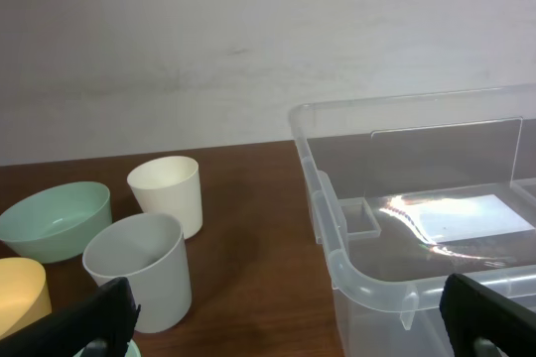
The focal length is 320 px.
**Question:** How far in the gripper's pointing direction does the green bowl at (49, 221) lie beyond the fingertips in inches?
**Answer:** 10.8

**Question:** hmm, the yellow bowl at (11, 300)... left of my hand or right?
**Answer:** left

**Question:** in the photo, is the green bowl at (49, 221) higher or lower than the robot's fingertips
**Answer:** higher

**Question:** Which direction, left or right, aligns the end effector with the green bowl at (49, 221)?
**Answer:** left

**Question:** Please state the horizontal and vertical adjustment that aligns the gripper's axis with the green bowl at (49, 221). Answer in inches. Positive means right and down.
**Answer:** [-12.4, 6.2]

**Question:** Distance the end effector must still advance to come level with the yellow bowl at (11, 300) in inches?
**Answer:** 6.0

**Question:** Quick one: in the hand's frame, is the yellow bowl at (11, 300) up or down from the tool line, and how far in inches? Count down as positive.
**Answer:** 6.6

